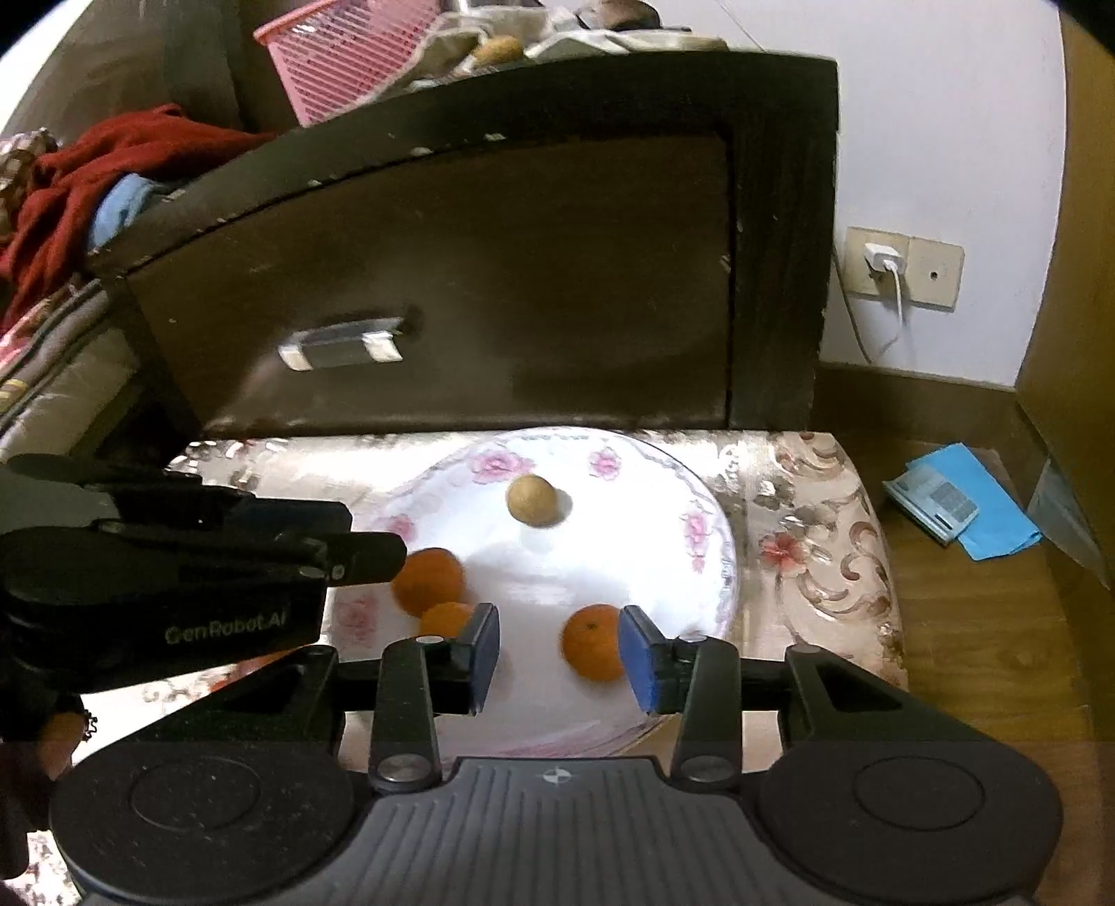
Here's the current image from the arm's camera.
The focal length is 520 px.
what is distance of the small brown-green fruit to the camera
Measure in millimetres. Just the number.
253
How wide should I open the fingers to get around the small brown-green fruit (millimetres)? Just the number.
25
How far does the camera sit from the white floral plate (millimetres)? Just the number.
217
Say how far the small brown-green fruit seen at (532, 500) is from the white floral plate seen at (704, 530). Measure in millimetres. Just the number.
85
